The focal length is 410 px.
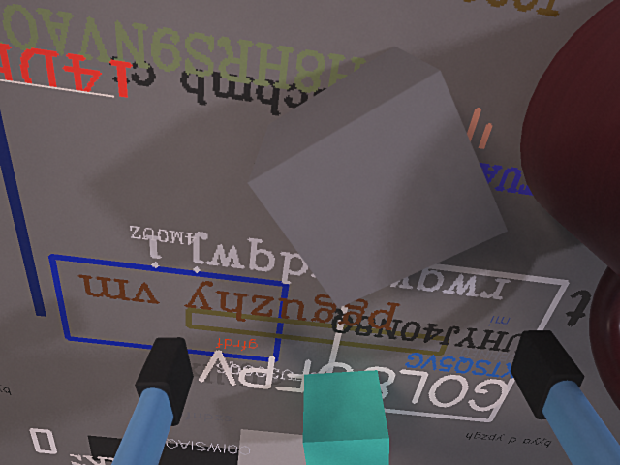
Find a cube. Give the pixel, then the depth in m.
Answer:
(345, 419), 0.156 m

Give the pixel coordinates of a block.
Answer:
(375, 178)

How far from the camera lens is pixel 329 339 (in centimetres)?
16.7

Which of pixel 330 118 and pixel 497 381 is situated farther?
pixel 497 381

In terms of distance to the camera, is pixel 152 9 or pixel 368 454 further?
pixel 368 454

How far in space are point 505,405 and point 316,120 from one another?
0.164 meters

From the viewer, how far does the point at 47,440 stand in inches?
7.91

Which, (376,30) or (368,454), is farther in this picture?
(368,454)

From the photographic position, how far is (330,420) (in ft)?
0.513

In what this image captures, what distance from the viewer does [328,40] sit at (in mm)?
113

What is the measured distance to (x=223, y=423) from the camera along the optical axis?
7.63 inches

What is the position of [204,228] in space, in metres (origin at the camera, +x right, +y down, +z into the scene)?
(-0.036, -0.002, 0.142)

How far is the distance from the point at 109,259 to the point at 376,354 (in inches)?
4.36

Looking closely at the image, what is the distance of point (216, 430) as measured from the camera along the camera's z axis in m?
0.196

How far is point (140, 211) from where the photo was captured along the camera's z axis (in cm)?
13.9

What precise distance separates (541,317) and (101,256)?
0.168 m

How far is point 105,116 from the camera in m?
0.124

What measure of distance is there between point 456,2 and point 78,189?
127mm

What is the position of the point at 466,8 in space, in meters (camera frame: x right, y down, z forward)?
(0.042, -0.060, 0.109)
